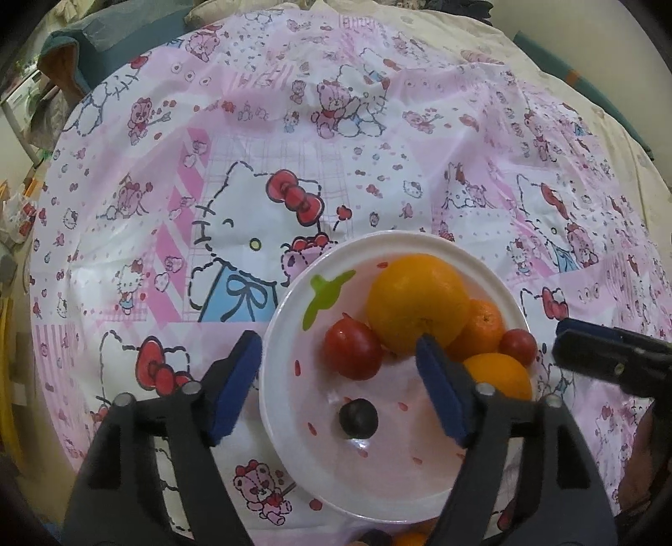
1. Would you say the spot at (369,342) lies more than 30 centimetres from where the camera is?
no
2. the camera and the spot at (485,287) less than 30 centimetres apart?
yes
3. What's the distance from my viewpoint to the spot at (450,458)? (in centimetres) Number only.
13.2
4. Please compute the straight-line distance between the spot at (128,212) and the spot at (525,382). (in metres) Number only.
0.304
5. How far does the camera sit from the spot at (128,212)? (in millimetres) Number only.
153
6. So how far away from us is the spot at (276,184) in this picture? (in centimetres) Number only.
19.4
